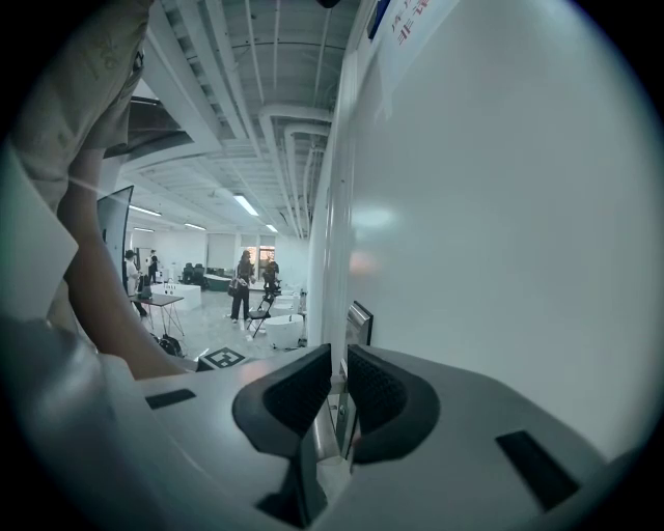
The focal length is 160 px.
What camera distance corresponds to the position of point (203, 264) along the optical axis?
363.4cm

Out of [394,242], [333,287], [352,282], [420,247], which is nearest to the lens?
[420,247]

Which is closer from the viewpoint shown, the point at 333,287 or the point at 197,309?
the point at 333,287

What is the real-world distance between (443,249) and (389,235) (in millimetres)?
73

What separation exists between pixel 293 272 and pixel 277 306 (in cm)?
103.2

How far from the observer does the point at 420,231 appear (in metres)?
0.11

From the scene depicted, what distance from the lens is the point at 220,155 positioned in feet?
4.20

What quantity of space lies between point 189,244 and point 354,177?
5.20 meters

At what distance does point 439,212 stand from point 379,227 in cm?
9.2

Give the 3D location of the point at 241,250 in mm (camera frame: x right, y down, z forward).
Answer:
(-2492, -521, 3779)

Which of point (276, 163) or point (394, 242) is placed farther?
point (276, 163)

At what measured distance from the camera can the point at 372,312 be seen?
185 millimetres

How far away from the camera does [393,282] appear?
0.477 ft

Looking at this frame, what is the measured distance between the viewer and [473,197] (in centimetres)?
6.4

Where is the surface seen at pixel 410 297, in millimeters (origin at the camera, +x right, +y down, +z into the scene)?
(61, 22, 119)

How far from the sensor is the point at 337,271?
33.8 centimetres

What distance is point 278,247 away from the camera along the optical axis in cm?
399.7
